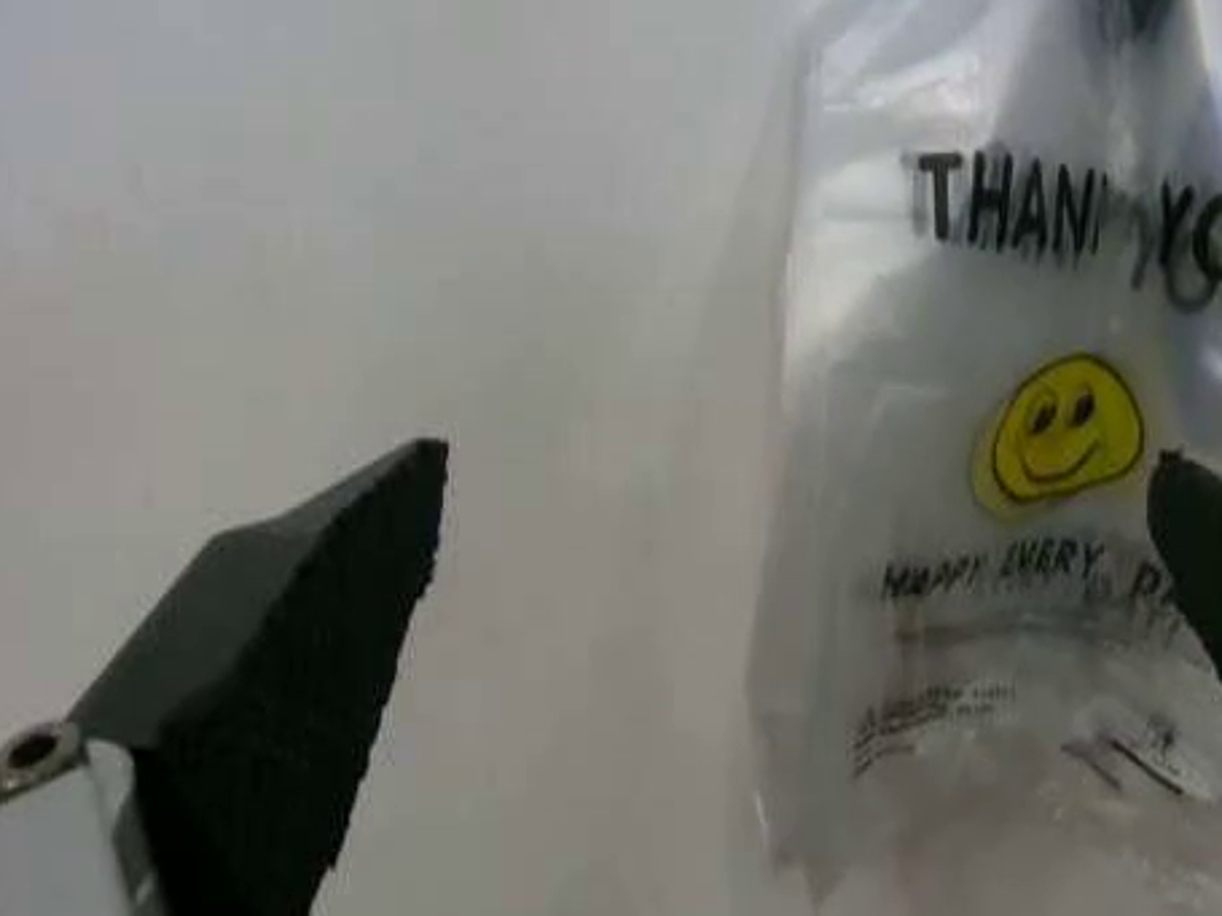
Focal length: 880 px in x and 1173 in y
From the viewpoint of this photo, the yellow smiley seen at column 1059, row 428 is 17.2 inches away.
